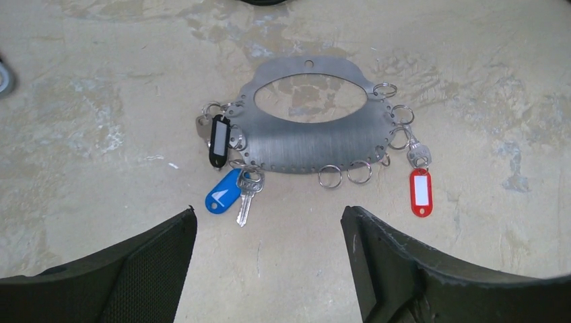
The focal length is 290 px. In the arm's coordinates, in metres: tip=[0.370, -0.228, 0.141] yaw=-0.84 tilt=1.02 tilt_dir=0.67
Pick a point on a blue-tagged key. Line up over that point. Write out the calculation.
Blue-tagged key: at (223, 195)
Where the gripper would land: (266, 212)
Error right in the image ≈ -0.040 m
Error up in the image ≈ 0.016 m
Image right, in the arm's axes = (cos(yaw), sin(yaw)) = (cos(-0.84), sin(-0.84)) = (0.667, -0.745)
Image up, in the arm's axes = (-sin(yaw), cos(yaw)) = (0.745, 0.667)
Move = error right × image right + error up × image up = -0.040 × (0.667, -0.745) + 0.016 × (0.745, 0.667) = (-0.015, 0.040) m
Target = tip + move = (0.370, -0.228) + (-0.015, 0.040) = (0.355, -0.188) m
Length of the move = √((-0.015)² + 0.040²) = 0.043 m
Lined up before moving (within 0.02 m)? 0.043 ≥ 0.02, so no
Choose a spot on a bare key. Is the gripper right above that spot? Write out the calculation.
Bare key: at (250, 185)
Where the gripper would land: (266, 212)
Error right in the image ≈ -0.015 m
Error up in the image ≈ 0.025 m
Image right, in the arm's axes = (cos(yaw), sin(yaw)) = (cos(-0.84), sin(-0.84)) = (0.667, -0.745)
Image up, in the arm's axes = (-sin(yaw), cos(yaw)) = (0.745, 0.667)
Move = error right × image right + error up × image up = -0.015 × (0.667, -0.745) + 0.025 × (0.745, 0.667) = (0.009, 0.028) m
Target = tip + move = (0.370, -0.228) + (0.009, 0.028) = (0.379, -0.200) m
Length of the move = √(0.009² + 0.028²) = 0.029 m
Lined up (within 0.02 m)? 0.029 ≥ 0.02, so no
